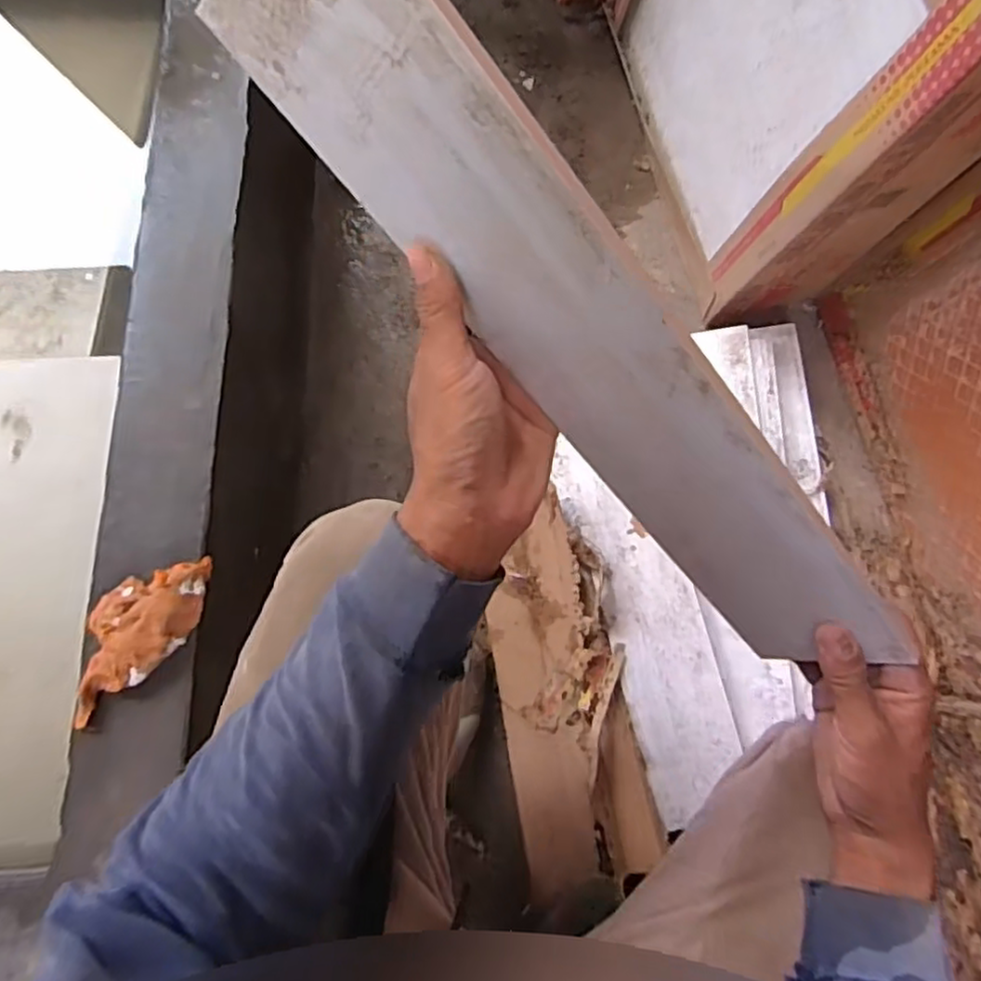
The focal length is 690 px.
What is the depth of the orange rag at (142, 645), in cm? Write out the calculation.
Edge pixels: (209, 557), (74, 729)
Physical size ≈ 20.1 cm
Size in the image = √((209 − 74)² + (729 − 557)²) = 219 px
Distance from the camera = focal length × physical size / size in the image = 690 × 20.1 / 219 = 63.3 cm
